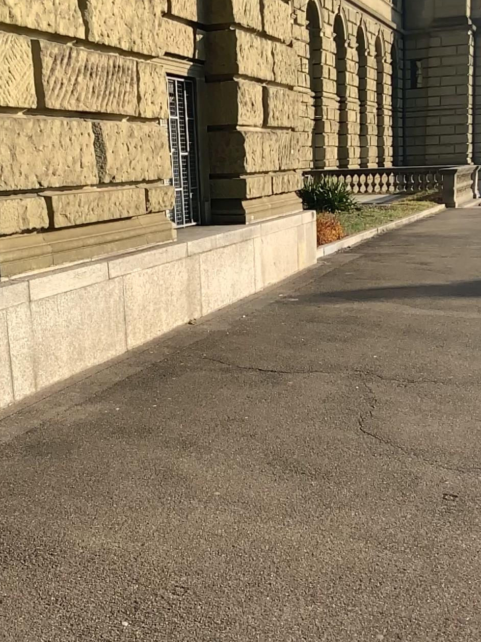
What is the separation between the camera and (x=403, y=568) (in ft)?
9.72

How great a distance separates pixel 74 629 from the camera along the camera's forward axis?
2.60 m

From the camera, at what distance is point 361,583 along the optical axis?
2.86 m

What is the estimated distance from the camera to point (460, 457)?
400 centimetres

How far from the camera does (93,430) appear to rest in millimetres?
4434

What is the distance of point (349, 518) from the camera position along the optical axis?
3361 mm

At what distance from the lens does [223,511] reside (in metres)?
3.44

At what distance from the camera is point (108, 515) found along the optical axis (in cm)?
340
